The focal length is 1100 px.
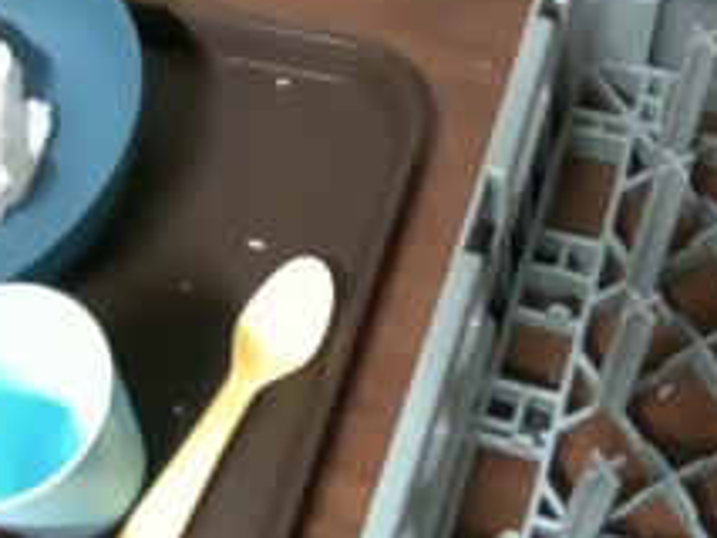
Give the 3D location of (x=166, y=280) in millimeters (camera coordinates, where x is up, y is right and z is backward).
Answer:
(-5, -79, -451)

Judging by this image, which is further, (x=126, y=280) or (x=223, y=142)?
(x=223, y=142)

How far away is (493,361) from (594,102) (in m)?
0.133

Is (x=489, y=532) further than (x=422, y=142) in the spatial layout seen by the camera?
No

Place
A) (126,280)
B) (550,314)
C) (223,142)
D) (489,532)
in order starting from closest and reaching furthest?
(489,532), (550,314), (126,280), (223,142)

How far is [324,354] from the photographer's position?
0.424 meters

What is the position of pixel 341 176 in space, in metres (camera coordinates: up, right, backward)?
(0.039, -0.007, -0.470)

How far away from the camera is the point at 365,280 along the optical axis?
1.435ft

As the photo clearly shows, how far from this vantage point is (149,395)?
0.426m

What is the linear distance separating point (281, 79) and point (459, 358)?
0.659 ft

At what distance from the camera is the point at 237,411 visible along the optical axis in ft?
1.349

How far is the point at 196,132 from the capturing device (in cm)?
48.8

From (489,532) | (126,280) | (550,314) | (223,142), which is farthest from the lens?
(223,142)

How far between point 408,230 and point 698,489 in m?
0.153

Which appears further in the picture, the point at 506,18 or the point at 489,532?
the point at 506,18

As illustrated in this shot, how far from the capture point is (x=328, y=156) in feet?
1.561

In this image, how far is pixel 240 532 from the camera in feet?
1.295

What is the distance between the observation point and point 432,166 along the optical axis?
1.535ft

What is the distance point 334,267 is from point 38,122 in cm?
14.9

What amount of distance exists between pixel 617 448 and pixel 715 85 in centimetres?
16.2

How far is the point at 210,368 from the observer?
43.0cm

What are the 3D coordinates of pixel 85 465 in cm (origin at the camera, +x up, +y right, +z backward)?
(-6.2, -8.6, -34.0)

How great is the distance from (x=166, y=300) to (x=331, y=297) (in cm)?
7.0
